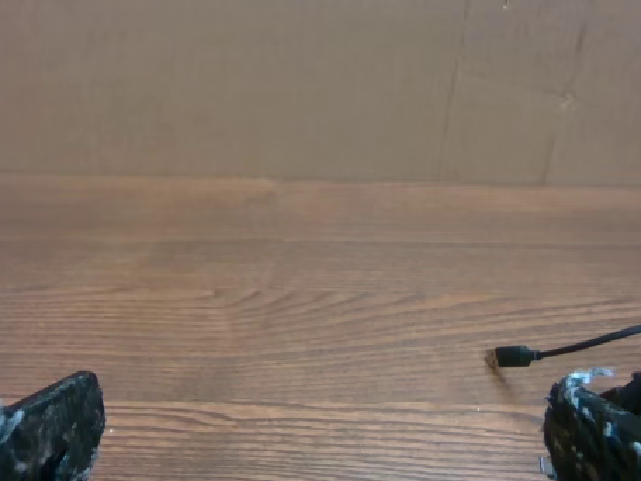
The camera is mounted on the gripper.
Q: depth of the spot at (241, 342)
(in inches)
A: Estimated at 13.6 in.
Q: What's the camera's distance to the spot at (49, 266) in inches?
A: The depth is 16.9 in.
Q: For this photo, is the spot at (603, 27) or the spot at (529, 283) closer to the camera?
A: The nearer one is the spot at (529, 283).
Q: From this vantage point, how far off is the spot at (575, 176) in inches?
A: Roughly 23.7 in from the viewpoint.
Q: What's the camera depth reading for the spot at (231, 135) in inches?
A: The depth is 22.7 in.
